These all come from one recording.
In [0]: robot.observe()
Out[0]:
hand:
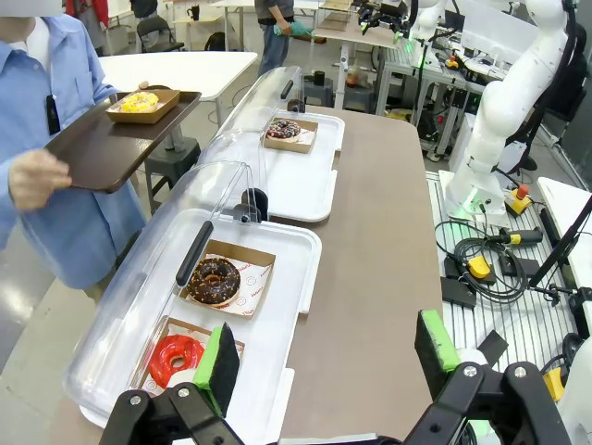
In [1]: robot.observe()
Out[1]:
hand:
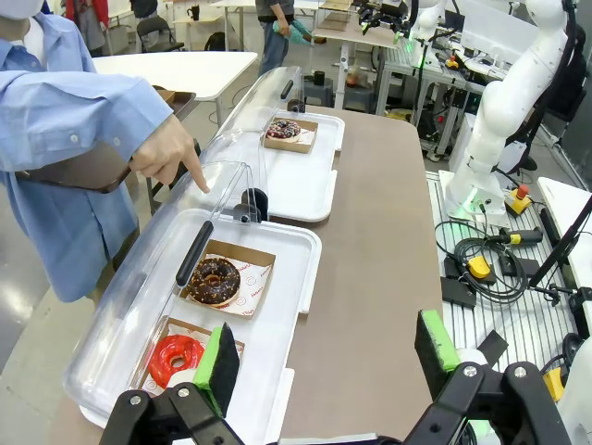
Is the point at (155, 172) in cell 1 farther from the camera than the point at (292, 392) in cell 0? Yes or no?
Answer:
No.
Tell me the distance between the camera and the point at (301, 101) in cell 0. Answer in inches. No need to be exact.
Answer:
38 in.
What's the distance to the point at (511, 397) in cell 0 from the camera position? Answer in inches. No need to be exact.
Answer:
3 in.
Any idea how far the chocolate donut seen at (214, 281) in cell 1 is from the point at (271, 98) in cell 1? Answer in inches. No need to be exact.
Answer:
16 in.
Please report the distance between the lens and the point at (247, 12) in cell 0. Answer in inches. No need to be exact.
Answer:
136 in.
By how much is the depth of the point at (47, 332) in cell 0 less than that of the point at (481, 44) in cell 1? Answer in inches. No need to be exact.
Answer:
23 in.
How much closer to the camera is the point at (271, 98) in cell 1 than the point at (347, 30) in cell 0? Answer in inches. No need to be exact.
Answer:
53 in.
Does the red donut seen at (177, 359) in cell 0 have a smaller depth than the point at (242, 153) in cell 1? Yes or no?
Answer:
Yes.
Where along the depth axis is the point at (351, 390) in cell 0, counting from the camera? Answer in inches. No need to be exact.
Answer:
18 in.
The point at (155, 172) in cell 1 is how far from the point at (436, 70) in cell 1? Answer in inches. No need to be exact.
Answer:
89 in.
